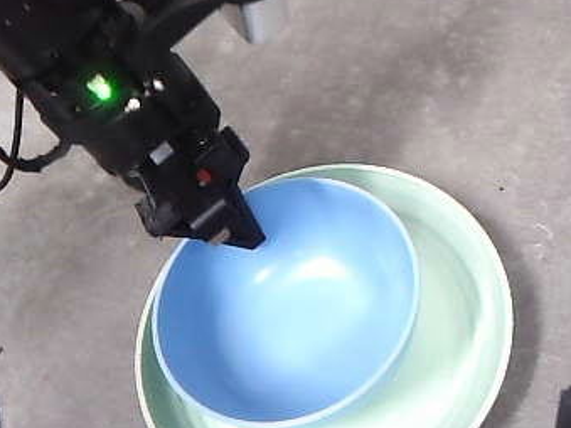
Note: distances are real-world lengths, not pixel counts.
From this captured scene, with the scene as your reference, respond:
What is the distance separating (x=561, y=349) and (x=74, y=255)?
11.94 inches

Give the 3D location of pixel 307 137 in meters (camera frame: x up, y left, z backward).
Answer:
(0.050, -0.014, -0.497)

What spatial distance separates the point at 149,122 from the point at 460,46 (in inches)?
10.10

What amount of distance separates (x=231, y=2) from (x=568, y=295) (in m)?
0.223

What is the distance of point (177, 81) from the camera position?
1.060 ft

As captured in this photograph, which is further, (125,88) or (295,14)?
(295,14)

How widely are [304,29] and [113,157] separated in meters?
0.266

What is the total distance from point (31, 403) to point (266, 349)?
0.147 meters

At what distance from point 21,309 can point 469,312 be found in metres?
0.280

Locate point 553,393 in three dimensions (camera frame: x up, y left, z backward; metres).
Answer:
(-0.086, -0.128, -0.363)

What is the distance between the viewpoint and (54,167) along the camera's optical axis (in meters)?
0.549

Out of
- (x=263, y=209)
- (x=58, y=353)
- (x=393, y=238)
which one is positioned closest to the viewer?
(x=393, y=238)

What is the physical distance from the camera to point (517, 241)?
0.413 meters

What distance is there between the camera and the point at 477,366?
37.4 cm

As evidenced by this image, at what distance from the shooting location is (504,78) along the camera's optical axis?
47.6 cm

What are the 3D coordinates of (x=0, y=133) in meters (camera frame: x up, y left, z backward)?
(0.062, 0.220, -0.589)

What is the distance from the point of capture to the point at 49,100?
307 mm

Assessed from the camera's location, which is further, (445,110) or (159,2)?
(445,110)

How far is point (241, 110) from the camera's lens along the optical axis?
0.528 metres

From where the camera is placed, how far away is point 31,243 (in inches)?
20.27

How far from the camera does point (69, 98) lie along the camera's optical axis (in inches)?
12.04

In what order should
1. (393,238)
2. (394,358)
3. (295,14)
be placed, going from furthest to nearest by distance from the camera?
(295,14) > (393,238) > (394,358)

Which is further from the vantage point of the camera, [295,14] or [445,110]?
[295,14]
